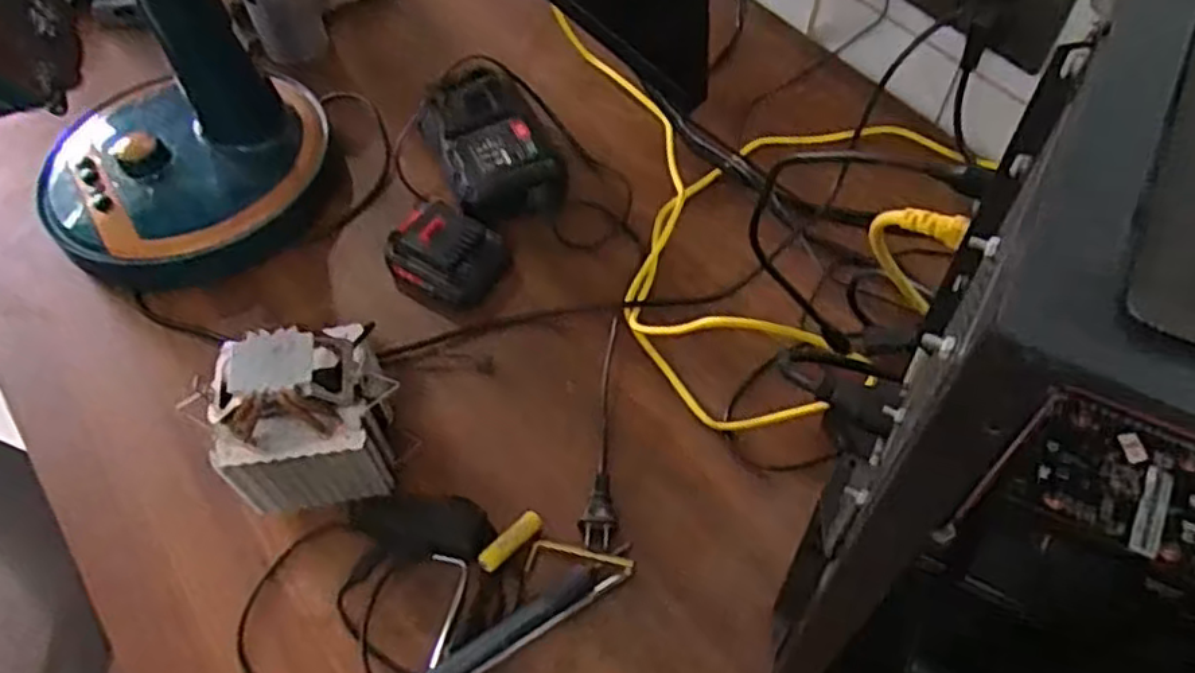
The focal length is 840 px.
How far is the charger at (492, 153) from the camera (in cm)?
75.6
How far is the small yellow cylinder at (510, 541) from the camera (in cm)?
57.2
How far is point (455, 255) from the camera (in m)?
0.67
